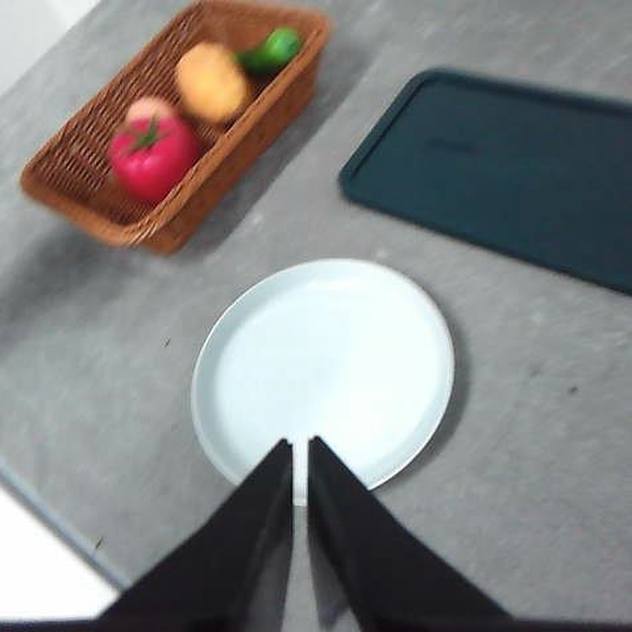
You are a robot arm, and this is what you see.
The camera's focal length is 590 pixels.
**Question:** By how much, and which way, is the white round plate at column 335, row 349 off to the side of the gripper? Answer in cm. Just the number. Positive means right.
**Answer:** +2.7

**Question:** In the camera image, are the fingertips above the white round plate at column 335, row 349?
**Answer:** no

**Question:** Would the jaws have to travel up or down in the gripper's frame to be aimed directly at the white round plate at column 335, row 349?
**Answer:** down

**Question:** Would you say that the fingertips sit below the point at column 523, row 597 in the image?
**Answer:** no

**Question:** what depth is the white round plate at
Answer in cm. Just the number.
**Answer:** 42.7

